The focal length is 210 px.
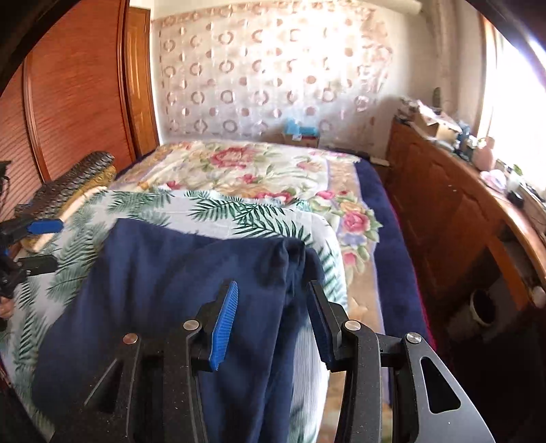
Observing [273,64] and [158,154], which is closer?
[158,154]

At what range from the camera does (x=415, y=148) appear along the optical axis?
4.159 feet

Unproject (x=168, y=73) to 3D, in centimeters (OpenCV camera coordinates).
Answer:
(-106.5, -164.7, 152.0)

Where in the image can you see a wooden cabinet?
(454, 211)

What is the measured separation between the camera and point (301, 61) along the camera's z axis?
138.9cm

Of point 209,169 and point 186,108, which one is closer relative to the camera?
point 209,169

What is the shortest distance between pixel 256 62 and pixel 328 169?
131.7cm

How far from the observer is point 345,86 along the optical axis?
1473mm

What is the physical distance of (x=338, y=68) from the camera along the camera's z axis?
1.370 metres

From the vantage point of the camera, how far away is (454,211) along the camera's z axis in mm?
865

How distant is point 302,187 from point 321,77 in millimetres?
1337

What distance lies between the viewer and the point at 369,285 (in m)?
0.537

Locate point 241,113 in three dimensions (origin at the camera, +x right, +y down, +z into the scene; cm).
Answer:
(-29.6, -114.7, 179.6)

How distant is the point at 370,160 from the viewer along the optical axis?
1780mm

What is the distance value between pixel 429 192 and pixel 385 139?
35.24 inches

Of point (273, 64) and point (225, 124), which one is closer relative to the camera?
point (273, 64)

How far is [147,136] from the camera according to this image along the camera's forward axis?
184.2 cm

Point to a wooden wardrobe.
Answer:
(68, 89)

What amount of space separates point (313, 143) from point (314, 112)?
1.172 feet
